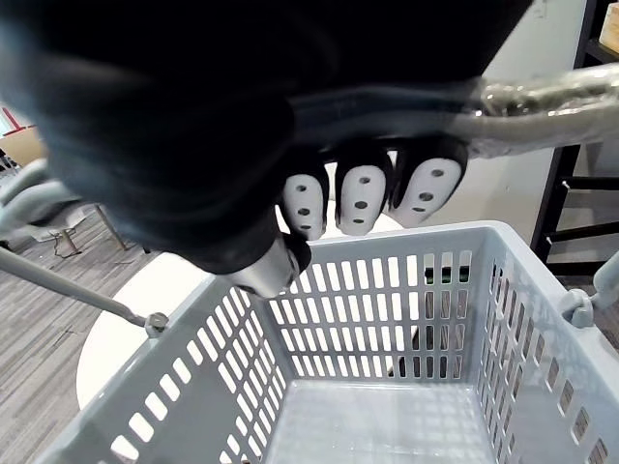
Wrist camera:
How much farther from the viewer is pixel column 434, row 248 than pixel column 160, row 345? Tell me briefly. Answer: 2.5 inches, approximately.
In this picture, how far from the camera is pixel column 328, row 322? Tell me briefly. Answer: Approximately 12.5 inches.
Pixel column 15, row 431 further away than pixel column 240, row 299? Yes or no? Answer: Yes
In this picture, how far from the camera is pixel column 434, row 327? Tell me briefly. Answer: Looks like 11.4 inches.
